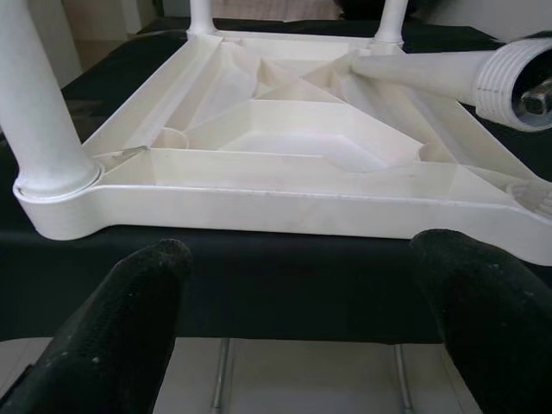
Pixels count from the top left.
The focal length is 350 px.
Operator: The point at (x=452, y=22) is further than the point at (x=277, y=214) by how much in centimetres? Roughly is fine.
Robot: 78 cm
Operator: How far are the point at (x=281, y=151) and the point at (x=384, y=230) from each other in centimetres? Roughly is fine.
Robot: 15 cm
Operator: Find the real distance, not the image one, between the point at (x=47, y=137) and the point at (x=180, y=51). I need it in centimetres. Roughly is fine.
Robot: 33 cm
Operator: Find the depth of the point at (x=281, y=151). I need it in centimetres. Roughly is fine.
Robot: 35 cm
Operator: Compute the depth of the point at (x=348, y=275) in camera coordinates. I need it in centimetres. Roughly is fine.
Robot: 25 cm
Operator: Distance from the point at (x=452, y=22) to the point at (x=277, y=214) in centimetres? Roughly is fine.
Robot: 107 cm
Operator: The point at (x=47, y=137) is how far from the camera in centimetres? Roughly is fine.
Robot: 20 cm
